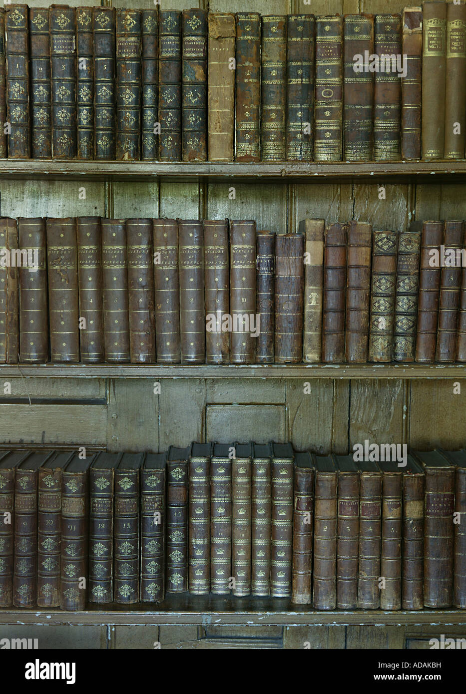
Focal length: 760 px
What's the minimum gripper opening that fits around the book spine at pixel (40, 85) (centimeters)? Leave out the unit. 2.7
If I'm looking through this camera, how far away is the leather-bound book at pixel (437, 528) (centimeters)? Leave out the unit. 110.6
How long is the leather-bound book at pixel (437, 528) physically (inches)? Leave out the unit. 9.1
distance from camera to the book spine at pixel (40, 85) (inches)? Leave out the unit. 41.6
